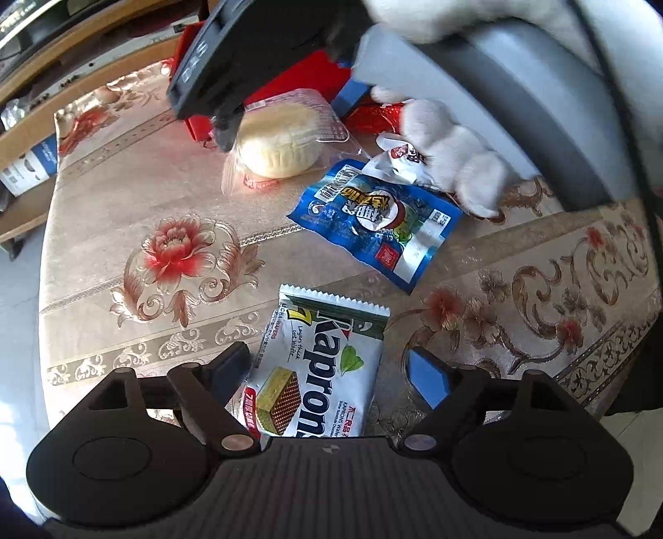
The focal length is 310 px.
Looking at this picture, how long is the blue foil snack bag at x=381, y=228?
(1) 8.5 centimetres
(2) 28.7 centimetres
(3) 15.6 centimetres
1
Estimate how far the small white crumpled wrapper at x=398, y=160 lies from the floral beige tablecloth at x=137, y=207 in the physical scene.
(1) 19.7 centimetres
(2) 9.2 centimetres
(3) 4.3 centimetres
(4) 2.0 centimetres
1
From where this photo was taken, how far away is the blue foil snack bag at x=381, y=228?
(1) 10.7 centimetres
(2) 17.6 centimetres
2
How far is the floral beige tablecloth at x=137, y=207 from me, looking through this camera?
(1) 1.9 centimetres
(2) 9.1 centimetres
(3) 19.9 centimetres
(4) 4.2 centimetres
3
